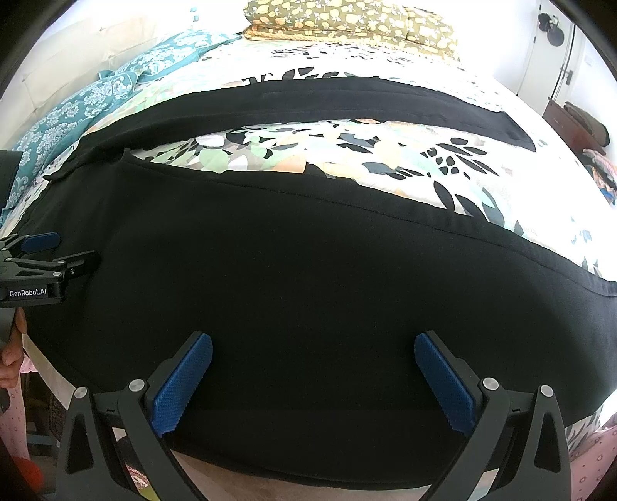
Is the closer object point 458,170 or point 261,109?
point 458,170

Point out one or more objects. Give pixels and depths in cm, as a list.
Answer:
- floral-print bedspread (385, 162): 18.5 cm

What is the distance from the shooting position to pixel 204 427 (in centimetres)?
8.4

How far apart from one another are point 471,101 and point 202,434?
0.62 m

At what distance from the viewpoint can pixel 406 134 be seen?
22.2 cm

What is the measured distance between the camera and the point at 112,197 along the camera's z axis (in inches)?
6.20

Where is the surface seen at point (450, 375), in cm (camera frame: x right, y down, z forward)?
(5.2, 4.2, 7.1)

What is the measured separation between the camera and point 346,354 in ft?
0.34

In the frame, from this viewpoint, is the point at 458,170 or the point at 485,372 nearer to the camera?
the point at 485,372

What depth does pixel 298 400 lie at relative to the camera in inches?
3.62

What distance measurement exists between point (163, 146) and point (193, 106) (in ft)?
0.41

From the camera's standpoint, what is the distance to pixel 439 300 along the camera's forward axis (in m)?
0.11

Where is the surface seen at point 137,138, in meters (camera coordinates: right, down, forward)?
(-0.222, -0.161, 0.210)

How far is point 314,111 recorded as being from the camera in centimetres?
24.5

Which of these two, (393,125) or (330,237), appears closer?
(330,237)

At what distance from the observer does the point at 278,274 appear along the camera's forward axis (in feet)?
0.40

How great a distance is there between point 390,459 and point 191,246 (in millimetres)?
159

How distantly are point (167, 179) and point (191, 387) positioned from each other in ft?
0.56
